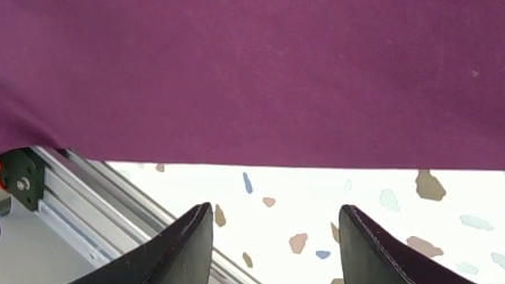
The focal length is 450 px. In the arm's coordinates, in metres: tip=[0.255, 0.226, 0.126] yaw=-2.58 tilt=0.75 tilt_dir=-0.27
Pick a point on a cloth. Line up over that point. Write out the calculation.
Cloth: pixel (327, 23)
Spot straight below the gripper: (388, 133)
Error right in the picture ≈ -0.037 m
Error up in the picture ≈ 0.055 m
Picture right, in the arm's axes = (cos(yaw), sin(yaw)) = (cos(-2.58), sin(-2.58)) = (-0.846, -0.533)
Picture up, in the arm's axes = (-sin(yaw), cos(yaw)) = (0.533, -0.846)
Move = error right × picture right + error up × picture up = -0.037 × (-0.846, -0.533) + 0.055 × (0.533, -0.846) = (0.061, -0.027) m
Target = tip + move = (0.255, 0.226) + (0.061, -0.027) = (0.316, 0.199) m
Length of the move = √(0.061² + (-0.027)²) = 0.067 m
Lined up to begin with (within 0.02 m)? 0.067 ≥ 0.02, so no
